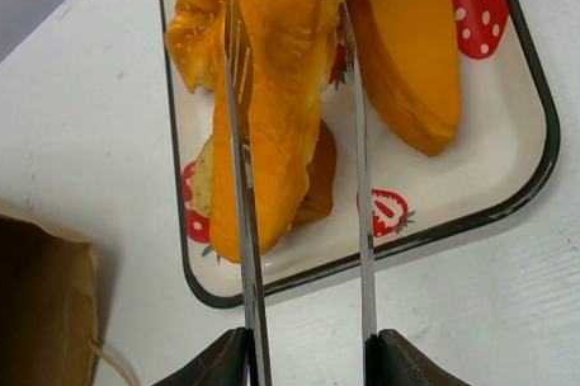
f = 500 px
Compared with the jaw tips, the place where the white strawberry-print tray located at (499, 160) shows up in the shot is higher.
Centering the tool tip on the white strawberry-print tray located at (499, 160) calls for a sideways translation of 4.0 inches to the right.
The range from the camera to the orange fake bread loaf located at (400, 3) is 10.5 inches.
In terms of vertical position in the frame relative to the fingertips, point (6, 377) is further down.
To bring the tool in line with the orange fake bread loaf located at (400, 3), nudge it right.
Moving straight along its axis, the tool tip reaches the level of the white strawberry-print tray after 5.4 inches.
